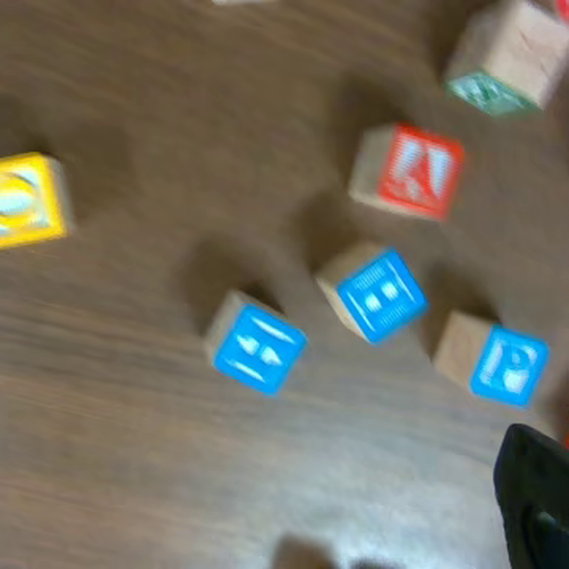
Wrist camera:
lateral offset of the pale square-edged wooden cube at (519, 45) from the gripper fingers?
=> right: 12.2 centimetres
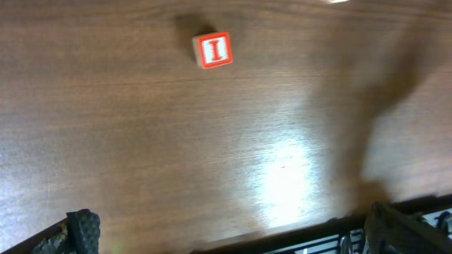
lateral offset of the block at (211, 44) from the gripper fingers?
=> left: 1.2 centimetres
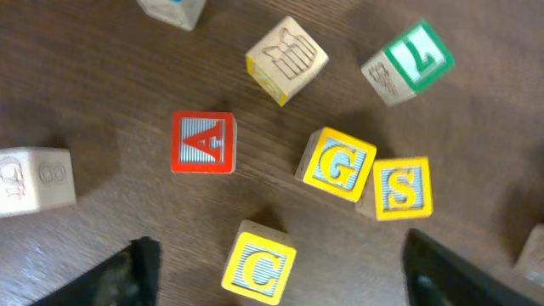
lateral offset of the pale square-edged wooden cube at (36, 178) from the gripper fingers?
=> left: 11.4 centimetres
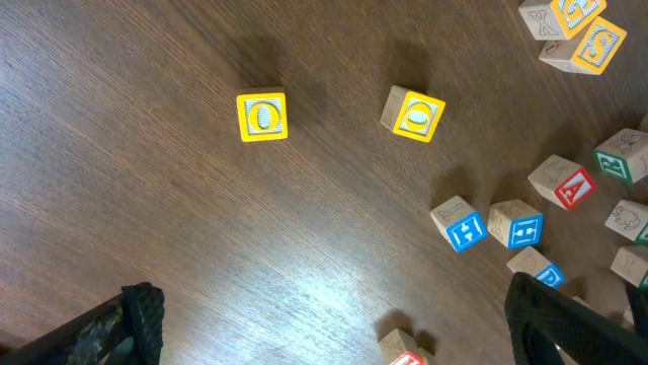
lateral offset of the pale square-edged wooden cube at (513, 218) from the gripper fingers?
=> right: 16.2 centimetres
